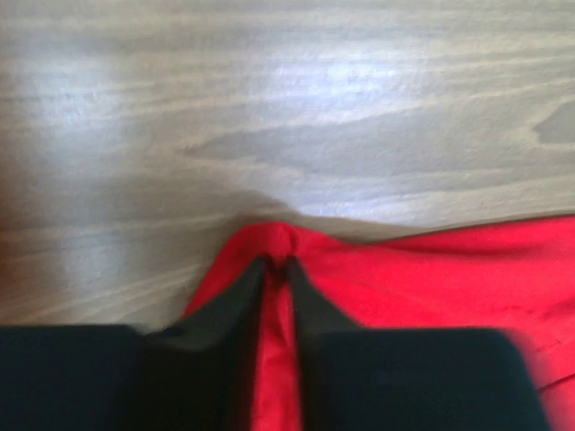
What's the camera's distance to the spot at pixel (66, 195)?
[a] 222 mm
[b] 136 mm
b

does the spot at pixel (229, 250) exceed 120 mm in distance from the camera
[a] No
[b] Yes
b

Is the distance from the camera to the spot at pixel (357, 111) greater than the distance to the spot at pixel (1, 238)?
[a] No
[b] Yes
b

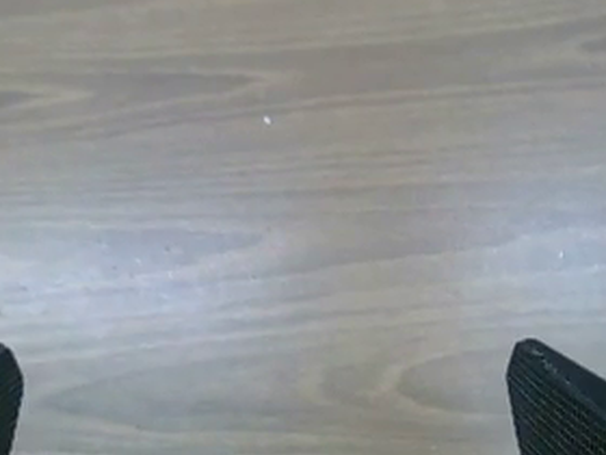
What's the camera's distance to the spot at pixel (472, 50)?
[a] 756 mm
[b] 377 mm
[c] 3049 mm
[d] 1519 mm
b

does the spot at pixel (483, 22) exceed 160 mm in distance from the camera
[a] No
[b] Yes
b

